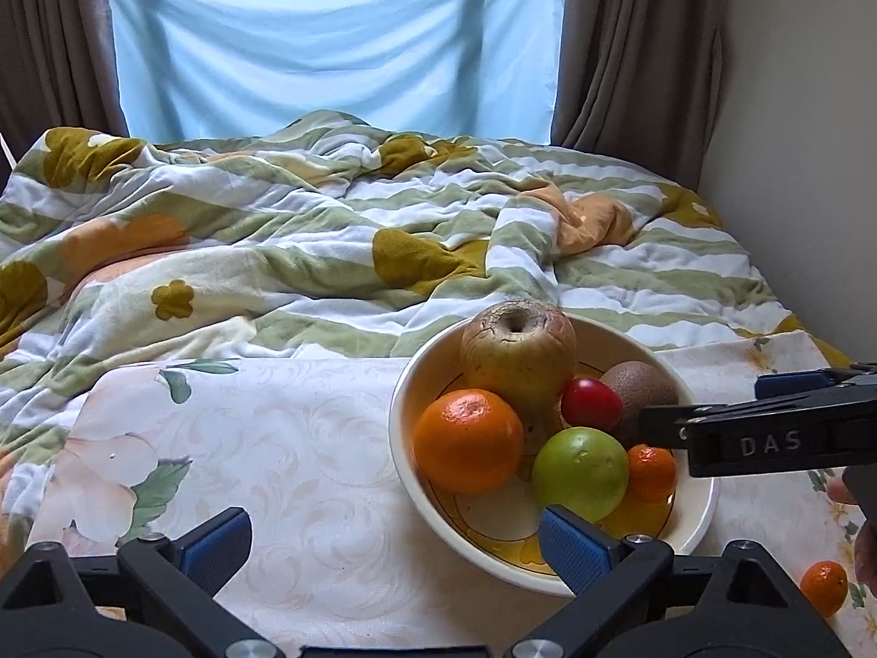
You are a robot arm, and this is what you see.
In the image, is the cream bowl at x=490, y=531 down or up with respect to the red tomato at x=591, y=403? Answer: Down
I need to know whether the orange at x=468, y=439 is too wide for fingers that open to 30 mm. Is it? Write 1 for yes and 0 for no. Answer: 1
